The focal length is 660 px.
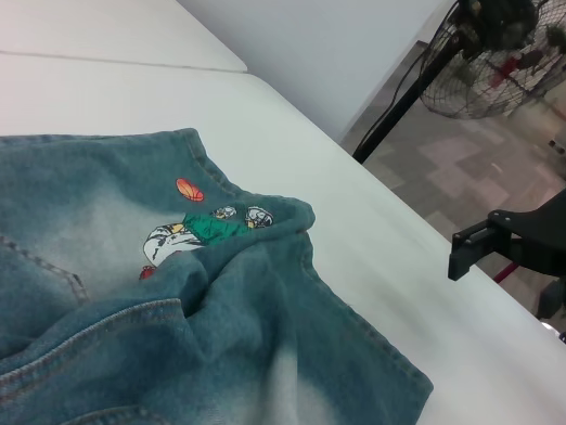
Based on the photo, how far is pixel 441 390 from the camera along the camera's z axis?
544mm

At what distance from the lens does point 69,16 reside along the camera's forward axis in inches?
27.59

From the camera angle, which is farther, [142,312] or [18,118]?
[18,118]

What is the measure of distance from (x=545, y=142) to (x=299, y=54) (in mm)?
3897

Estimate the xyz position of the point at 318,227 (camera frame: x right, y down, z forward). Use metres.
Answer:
(0.035, 0.015, 0.656)

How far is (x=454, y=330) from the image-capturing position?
0.66 meters

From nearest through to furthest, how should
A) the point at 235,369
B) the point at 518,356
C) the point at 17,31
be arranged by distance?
the point at 235,369 < the point at 17,31 < the point at 518,356

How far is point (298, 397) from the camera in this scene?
0.42 m

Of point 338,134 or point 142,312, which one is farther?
point 338,134

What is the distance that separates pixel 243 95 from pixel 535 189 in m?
4.15

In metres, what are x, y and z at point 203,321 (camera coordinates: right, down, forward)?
(-0.043, 0.059, 0.354)

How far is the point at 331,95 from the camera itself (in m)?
0.97

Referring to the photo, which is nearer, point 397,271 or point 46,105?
point 46,105

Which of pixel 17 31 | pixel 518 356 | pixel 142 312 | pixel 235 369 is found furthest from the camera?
pixel 518 356

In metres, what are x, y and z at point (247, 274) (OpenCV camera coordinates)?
(-0.023, 0.041, 0.437)

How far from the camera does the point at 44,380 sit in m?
0.28

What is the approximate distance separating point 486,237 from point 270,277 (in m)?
0.19

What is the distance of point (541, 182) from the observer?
479.1 cm

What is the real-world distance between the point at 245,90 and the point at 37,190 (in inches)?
18.44

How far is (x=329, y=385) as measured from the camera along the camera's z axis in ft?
1.48

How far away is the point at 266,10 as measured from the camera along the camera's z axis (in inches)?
38.69

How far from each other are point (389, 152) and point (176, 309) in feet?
10.24

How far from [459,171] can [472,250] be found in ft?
11.27
